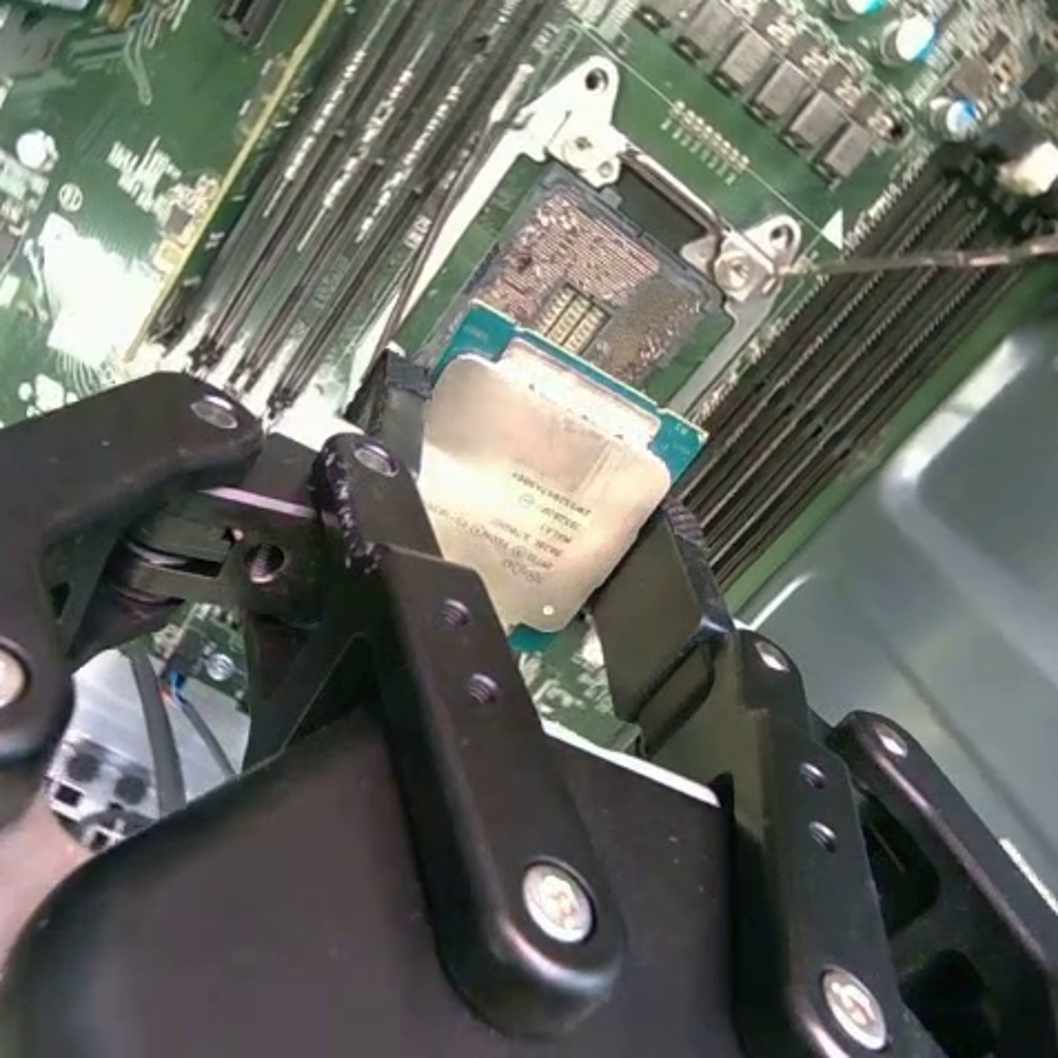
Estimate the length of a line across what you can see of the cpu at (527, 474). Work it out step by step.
Real size ≈ 4.4 cm
Edge pixels: (425, 399), (627, 548)
Size in the image = √((627 − 425)² + (548 − 399)²) = 251 px
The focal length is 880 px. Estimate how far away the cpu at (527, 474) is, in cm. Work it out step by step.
Depth = focal length × real size ÷ size in the image = 880 × 4.4 ÷ 251 = 15.4 cm
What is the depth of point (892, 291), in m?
0.210
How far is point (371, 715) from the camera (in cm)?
8.1
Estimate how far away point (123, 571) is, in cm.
10.0
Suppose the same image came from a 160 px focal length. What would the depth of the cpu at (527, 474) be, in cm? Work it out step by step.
Depth = focal length × real size ÷ size in the image = 160 × 4.4 ÷ 251 = 2.8 cm
